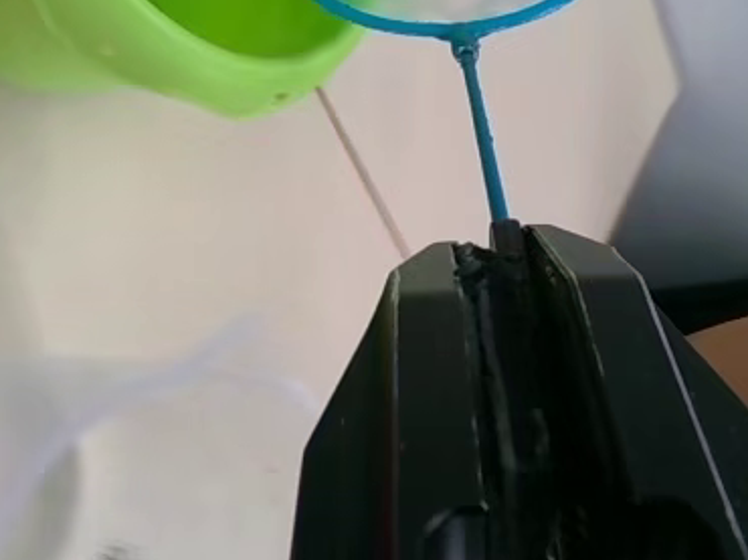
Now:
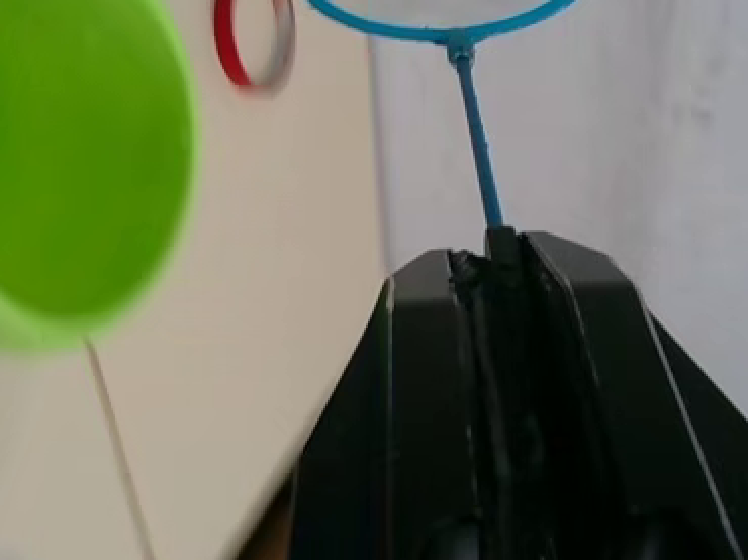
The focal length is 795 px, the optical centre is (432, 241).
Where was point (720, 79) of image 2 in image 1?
out of view
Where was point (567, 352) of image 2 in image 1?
on the gripper
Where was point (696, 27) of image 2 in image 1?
out of view
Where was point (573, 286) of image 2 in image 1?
on the gripper
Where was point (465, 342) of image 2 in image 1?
on the gripper
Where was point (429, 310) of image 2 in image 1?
on the gripper
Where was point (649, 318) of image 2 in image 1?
on the gripper
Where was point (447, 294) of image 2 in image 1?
on the gripper
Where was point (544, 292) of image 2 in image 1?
on the gripper
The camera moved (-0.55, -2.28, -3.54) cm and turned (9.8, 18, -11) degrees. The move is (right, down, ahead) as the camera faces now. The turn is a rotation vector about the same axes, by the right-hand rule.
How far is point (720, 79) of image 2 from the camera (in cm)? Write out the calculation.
In image 1: out of view, so can't triangulate
Depth ≈ 63.1 cm
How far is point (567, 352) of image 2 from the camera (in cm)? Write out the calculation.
In image 1: it moves with the camera, so can't triangulate
Depth ≈ 6.8 cm
